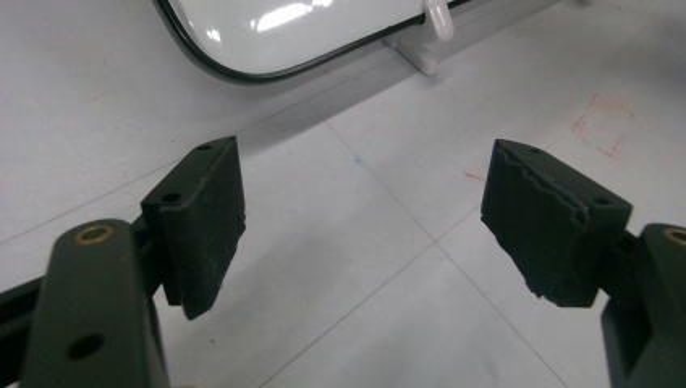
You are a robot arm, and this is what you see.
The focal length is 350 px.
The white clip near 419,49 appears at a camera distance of 18.9 cm.
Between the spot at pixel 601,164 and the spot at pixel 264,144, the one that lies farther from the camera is the spot at pixel 601,164.
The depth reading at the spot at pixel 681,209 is 17.6 cm.
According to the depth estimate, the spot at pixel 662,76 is 22.9 cm from the camera.
